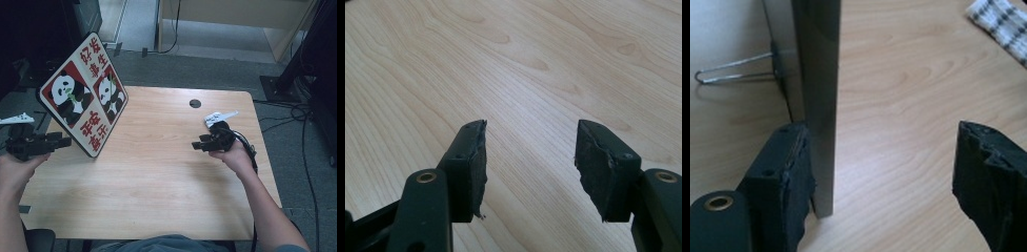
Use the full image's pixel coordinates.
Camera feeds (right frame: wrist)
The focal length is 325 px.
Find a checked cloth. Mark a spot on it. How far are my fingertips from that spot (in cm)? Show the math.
Where the fingertips would meet: pixel (879, 147), depth: about 11.2 cm
Checked cloth: pixel (1008, 26), depth: about 51.8 cm
Ahead = object depth - fingertip depth = 51.8 - 11.2 = 40.6 cm
Right of the fingertips: about 24.3 cm
Down from the fingertips: about -18.8 cm
Total distance = sqrt(ahead^2 + right^2 + down^2) = sqrt(40.6^2 + 24.3^2 + (-18.8)^2) = 50.9 cm
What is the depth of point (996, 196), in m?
0.078
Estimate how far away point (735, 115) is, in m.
0.278
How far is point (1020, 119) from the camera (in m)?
0.423
